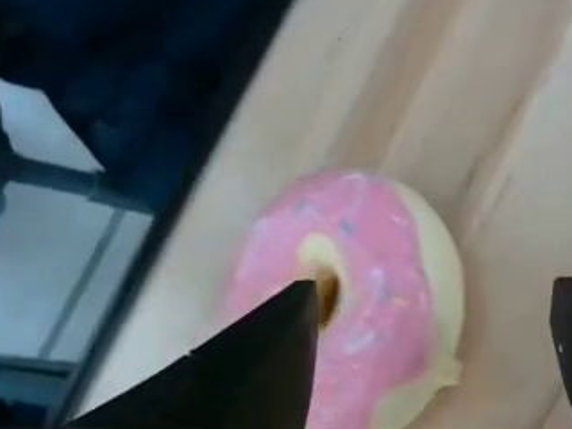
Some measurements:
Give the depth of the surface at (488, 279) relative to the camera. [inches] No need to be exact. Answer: 6 inches
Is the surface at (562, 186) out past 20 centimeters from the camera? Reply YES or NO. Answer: NO
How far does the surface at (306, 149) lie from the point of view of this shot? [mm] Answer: 241 millimeters
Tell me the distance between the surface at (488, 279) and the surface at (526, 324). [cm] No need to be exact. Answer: 2 centimeters
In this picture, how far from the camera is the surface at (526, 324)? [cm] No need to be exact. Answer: 15 centimeters
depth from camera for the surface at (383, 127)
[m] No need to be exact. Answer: 0.21 meters
